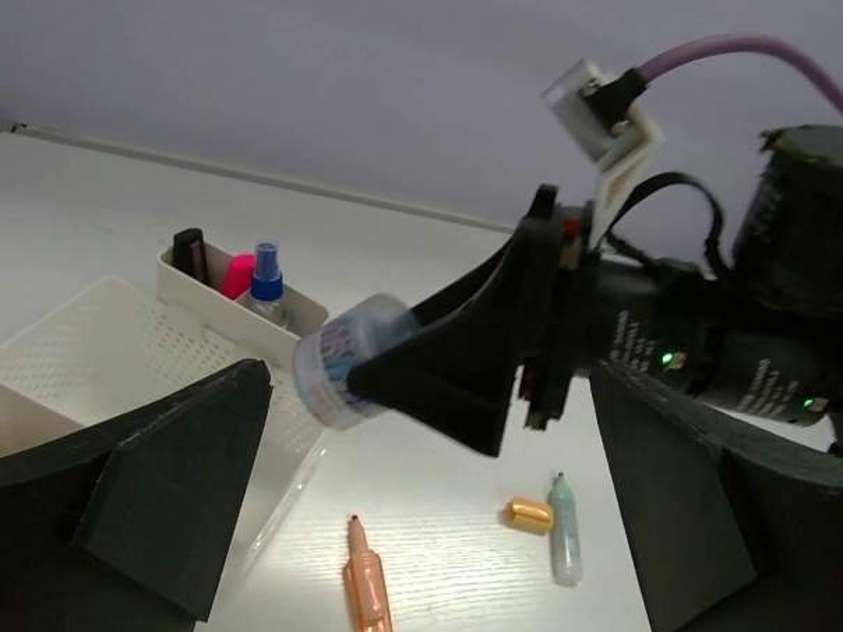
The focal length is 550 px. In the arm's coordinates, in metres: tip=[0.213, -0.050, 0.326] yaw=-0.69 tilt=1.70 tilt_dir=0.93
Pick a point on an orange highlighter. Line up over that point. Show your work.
Orange highlighter: pixel (367, 588)
Going straight down, the gripper lands: below the picture
Error right in the picture ≈ 0.055 m
Error up in the picture ≈ 0.053 m
Picture right, in the arm's axes = (cos(yaw), sin(yaw)) = (cos(-0.69), sin(-0.69)) = (0.771, -0.637)
Picture up, in the arm's axes = (-sin(yaw), cos(yaw)) = (0.637, 0.771)
Move = error right · picture right + error up · picture up = 0.055 · (0.771, -0.637) + 0.053 · (0.637, 0.771) = (0.076, 0.006) m
Goal = tip + move = (0.213, -0.050) + (0.076, 0.006) = (0.289, -0.044) m
Length of the move = √(0.076² + 0.006²) = 0.076 m
Lined up already (within 0.02 m)? 0.076 ≥ 0.02, so no
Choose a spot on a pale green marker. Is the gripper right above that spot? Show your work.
Pale green marker: pixel (565, 535)
Going straight down, the gripper lands: below the picture
Error right in the picture ≈ 0.230 m
Error up in the picture ≈ 0.120 m
Picture right, in the arm's axes = (cos(yaw), sin(yaw)) = (cos(-0.69), sin(-0.69)) = (0.771, -0.637)
Picture up, in the arm's axes = (-sin(yaw), cos(yaw)) = (0.637, 0.771)
Move = error right · picture right + error up · picture up = 0.230 · (0.771, -0.637) + 0.120 · (0.637, 0.771) = (0.254, -0.054) m
Goal = tip + move = (0.213, -0.050) + (0.254, -0.054) = (0.467, -0.104) m
Length of the move = √(0.254² + (-0.054)²) = 0.260 m
Lined up (within 0.02 m)? 0.260 ≥ 0.02, so no
